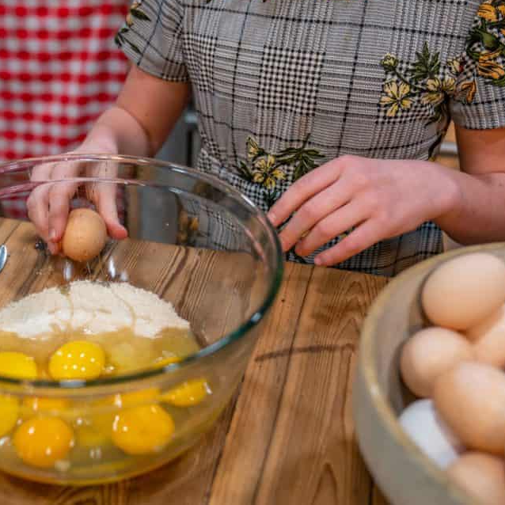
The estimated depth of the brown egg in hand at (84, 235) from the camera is 0.786 m.
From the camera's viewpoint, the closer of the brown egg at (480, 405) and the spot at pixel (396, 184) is the brown egg at (480, 405).
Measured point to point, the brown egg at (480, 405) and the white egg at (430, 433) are 0.032 m apart.
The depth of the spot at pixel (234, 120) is 0.962 m.
